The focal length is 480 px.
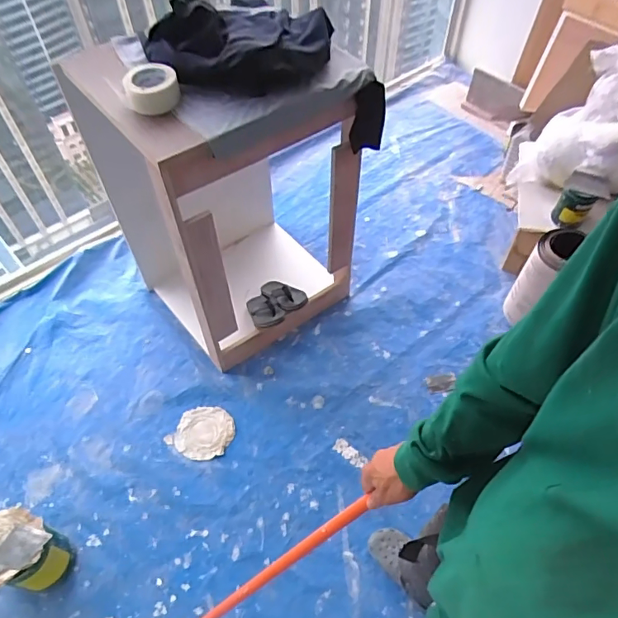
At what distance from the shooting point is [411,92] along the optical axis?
8.848 feet

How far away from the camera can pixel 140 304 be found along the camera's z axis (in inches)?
70.22

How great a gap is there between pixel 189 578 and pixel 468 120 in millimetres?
2376

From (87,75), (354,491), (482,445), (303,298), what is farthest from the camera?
(303,298)

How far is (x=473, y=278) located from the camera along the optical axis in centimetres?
187.6

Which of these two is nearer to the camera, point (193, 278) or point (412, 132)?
point (193, 278)

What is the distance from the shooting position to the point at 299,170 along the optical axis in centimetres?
226.7

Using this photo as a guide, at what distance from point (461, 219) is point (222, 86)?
125.2cm

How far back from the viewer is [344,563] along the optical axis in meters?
1.24

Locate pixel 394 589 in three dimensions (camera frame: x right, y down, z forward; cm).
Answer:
(22.7, 74.3, 116.3)

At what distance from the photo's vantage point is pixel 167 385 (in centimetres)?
158.5

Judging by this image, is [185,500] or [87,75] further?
[185,500]

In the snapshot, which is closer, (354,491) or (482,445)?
(482,445)

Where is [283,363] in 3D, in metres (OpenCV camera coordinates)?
(-0.086, 0.192, 1.629)

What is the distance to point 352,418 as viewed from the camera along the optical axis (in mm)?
1487

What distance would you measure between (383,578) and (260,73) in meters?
1.26

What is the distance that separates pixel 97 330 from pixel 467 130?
76.20 inches

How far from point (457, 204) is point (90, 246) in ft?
4.90

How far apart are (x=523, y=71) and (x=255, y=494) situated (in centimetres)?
216.9

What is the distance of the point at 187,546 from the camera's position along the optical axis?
125.7cm

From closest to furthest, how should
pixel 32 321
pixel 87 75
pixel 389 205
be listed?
pixel 87 75 < pixel 32 321 < pixel 389 205

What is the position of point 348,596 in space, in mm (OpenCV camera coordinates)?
(104, 766, 1169)

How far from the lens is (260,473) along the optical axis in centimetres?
138.2
